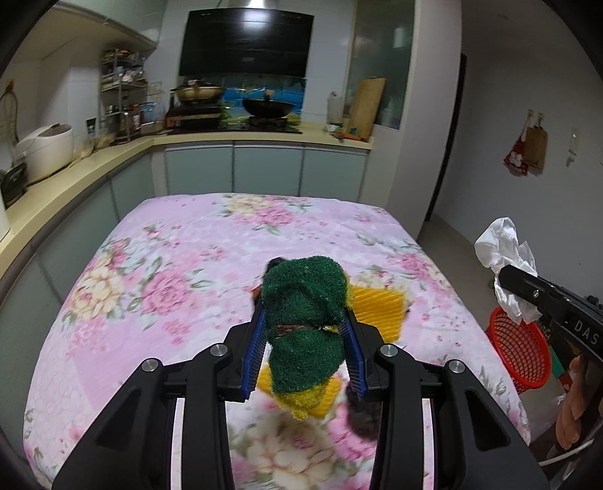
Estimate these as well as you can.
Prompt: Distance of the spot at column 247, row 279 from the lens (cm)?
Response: The z-distance from the camera to the spot at column 247, row 279 is 32.3 cm.

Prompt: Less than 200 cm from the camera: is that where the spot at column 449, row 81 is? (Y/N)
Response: Y

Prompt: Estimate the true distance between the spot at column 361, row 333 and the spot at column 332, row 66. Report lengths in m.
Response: The 3D distance between the spot at column 361, row 333 and the spot at column 332, row 66 comes to 1.843 m.

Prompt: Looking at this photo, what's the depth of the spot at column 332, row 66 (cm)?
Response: Looking through the camera, the spot at column 332, row 66 is about 129.2 cm away.

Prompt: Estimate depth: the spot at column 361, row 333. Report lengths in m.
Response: The depth of the spot at column 361, row 333 is 0.087 m.

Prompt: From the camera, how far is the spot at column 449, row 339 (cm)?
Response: The spot at column 449, row 339 sits 25.5 cm from the camera.

